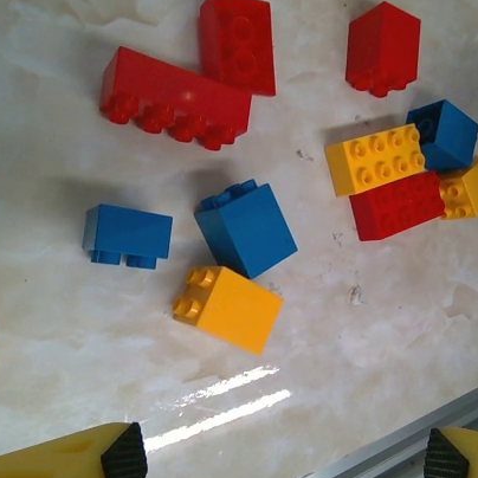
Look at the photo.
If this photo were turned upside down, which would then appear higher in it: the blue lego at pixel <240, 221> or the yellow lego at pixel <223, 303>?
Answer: the yellow lego
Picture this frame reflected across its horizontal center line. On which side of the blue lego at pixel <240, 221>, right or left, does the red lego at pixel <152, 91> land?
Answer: left
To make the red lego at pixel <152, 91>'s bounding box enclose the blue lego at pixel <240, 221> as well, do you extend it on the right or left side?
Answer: right
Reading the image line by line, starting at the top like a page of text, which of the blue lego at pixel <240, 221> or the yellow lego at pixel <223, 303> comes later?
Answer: the yellow lego
